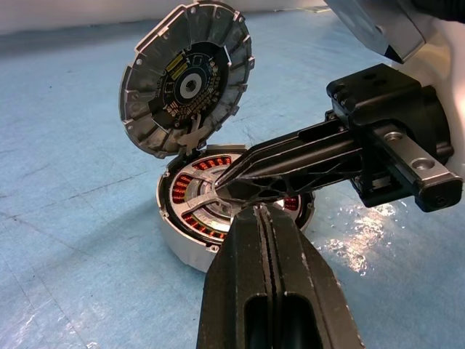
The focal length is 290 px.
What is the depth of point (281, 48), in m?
0.46
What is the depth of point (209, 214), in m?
0.15
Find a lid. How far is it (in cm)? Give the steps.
Position in the image: (184, 83)
Opposite edges: (129, 136), (244, 21)
Size in the image = sqrt((244 - 129)^2 + (136 - 21)^2) = 163 px
Real size ≈ 8.6 cm
Depth = focal length * real size / size in the image = 290 * 8.6 / 163 = 15.3 cm
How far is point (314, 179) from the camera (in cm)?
12.9
